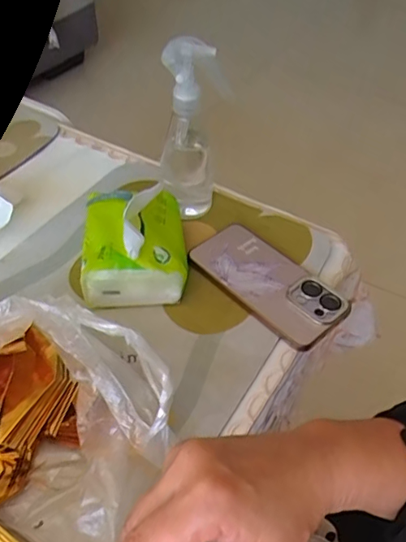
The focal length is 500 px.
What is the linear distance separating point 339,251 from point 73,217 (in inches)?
11.62

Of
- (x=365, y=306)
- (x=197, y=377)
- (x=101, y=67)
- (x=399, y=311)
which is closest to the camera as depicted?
(x=197, y=377)

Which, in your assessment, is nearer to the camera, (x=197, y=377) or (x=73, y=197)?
(x=197, y=377)

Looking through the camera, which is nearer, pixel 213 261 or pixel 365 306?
pixel 213 261

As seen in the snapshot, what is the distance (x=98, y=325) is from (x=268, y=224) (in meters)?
0.289

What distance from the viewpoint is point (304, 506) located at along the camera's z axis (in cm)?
24.1

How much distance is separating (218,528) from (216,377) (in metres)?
0.211

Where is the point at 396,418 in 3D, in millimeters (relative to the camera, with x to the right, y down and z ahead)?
(115, 87, 294)

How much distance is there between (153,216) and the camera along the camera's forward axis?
0.502 metres

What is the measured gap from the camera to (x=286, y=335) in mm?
454

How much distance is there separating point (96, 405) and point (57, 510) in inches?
3.09

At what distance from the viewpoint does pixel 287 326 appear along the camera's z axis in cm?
45.8

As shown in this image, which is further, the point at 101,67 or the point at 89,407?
the point at 101,67

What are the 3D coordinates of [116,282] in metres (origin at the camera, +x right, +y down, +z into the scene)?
(-0.077, 0.010, 0.451)

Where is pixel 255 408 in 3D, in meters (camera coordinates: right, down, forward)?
(0.043, 0.113, 0.412)

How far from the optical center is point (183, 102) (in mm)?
484

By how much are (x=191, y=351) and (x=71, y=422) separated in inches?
4.93

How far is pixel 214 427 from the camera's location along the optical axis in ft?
1.311

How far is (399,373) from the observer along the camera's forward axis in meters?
1.159

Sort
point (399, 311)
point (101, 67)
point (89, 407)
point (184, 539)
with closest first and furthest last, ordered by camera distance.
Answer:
point (184, 539) → point (89, 407) → point (399, 311) → point (101, 67)

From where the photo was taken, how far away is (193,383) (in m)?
0.423

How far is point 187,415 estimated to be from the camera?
402 mm

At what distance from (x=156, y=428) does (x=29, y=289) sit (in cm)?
25.8
